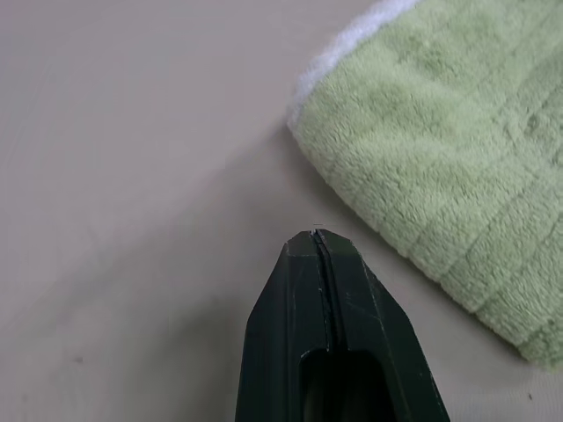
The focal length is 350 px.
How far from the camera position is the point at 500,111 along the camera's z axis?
120 mm

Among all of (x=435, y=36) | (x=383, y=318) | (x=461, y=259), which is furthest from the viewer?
(x=435, y=36)

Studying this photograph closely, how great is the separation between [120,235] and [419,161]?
0.114 metres

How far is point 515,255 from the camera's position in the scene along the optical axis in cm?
9.6

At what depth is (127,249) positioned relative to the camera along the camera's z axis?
0.442 ft

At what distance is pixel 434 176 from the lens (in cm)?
10.4

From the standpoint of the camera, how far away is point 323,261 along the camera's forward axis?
0.246 ft

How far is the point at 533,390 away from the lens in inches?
3.81

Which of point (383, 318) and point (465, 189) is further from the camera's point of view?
point (465, 189)

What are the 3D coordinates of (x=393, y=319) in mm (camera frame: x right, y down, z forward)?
(21, 20, 64)

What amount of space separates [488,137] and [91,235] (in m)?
0.153

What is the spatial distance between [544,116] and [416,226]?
0.068 m

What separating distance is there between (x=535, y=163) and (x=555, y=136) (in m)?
0.014

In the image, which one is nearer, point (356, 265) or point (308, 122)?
point (356, 265)

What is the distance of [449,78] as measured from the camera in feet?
0.403

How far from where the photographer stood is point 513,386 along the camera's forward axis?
0.098 m

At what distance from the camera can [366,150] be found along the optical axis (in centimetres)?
10.6

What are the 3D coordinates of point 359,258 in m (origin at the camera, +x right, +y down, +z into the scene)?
(0.017, 0.010, 0.076)

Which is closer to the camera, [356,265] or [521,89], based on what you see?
[356,265]

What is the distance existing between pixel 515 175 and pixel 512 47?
0.061 metres

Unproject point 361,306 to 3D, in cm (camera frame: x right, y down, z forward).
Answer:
(1.5, 1.7, 6.4)

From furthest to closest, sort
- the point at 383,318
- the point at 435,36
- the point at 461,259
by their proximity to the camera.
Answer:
the point at 435,36 → the point at 461,259 → the point at 383,318
